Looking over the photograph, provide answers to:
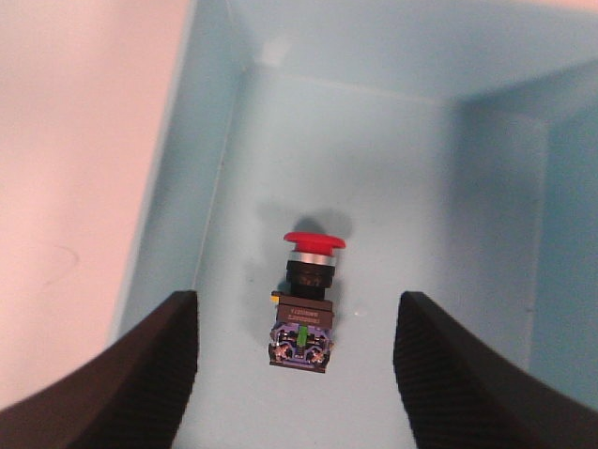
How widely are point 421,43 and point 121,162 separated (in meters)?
0.210

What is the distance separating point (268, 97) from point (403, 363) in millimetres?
249

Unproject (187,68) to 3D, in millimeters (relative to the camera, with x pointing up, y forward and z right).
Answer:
(76, 224, -54)

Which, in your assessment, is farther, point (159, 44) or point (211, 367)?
point (159, 44)

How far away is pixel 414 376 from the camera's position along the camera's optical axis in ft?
0.332

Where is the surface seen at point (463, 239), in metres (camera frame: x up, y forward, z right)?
(-0.010, 0.312, 0.110)

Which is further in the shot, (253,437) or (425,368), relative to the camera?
(253,437)

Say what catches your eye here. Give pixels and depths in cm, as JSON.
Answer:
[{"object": "box", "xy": [393, 140], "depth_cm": 32.1}]

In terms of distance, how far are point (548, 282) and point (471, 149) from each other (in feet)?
0.324

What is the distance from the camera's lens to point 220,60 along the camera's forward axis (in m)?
0.272

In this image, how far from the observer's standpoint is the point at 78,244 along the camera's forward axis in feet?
1.018

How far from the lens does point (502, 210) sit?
315 millimetres

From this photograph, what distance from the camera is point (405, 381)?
108 mm

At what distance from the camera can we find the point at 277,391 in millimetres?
296

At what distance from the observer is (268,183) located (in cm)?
31.4

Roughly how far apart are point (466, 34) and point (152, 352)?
238 millimetres

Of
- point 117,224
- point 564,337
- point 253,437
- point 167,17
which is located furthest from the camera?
point 167,17

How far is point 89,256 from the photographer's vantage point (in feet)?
1.015
